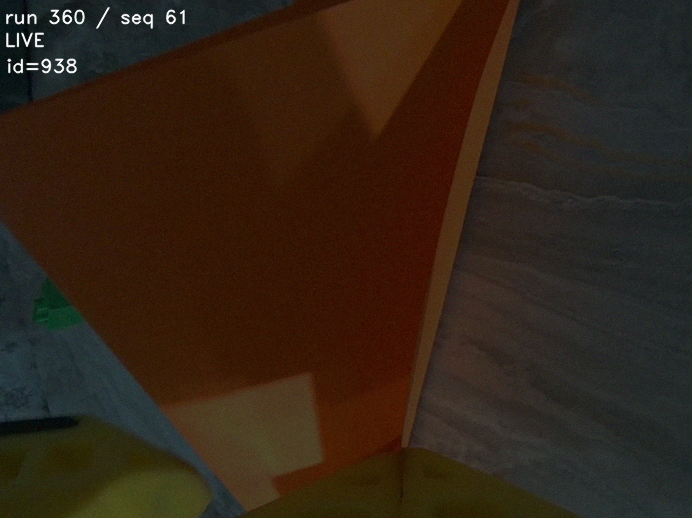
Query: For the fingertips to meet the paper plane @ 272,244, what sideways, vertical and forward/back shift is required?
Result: 25 millimetres to the left, then 41 millimetres up, then 19 millimetres forward
